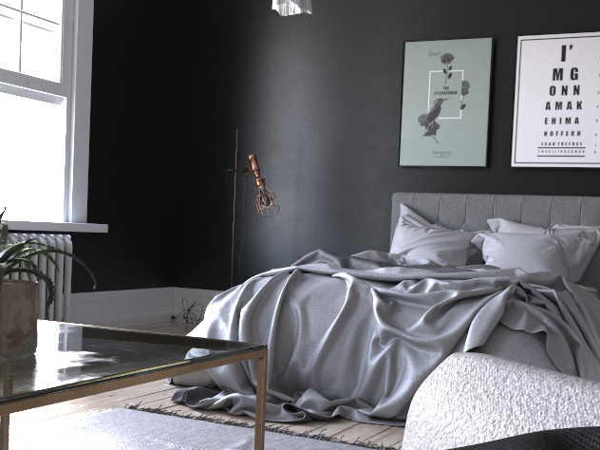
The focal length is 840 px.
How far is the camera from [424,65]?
7.14 metres

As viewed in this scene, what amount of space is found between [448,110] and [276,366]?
3371 mm

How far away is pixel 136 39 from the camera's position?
776 cm

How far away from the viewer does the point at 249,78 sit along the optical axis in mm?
8004

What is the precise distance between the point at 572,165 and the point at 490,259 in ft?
3.68

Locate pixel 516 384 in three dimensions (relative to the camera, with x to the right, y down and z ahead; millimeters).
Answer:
(205, 151, 778)

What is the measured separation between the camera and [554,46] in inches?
261

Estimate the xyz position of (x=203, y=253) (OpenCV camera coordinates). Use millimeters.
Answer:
(-924, 282, 8185)

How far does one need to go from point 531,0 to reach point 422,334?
373cm

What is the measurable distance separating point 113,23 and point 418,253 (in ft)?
11.1

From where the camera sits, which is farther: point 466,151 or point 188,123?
point 188,123

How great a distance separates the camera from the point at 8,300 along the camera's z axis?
2.16 metres

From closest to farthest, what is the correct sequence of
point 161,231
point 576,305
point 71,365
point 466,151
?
point 71,365, point 576,305, point 466,151, point 161,231

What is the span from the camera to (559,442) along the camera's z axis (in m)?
0.42

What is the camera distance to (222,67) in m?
8.14

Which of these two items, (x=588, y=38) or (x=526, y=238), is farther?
(x=588, y=38)

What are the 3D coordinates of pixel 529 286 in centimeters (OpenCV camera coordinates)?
(118, 31, 425)

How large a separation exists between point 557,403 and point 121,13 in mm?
7371

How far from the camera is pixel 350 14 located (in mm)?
7535

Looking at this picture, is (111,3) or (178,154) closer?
(111,3)

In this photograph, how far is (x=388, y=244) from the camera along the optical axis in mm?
7301

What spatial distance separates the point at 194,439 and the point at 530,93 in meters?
4.33

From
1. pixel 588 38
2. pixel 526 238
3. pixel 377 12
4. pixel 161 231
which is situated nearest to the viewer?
pixel 526 238
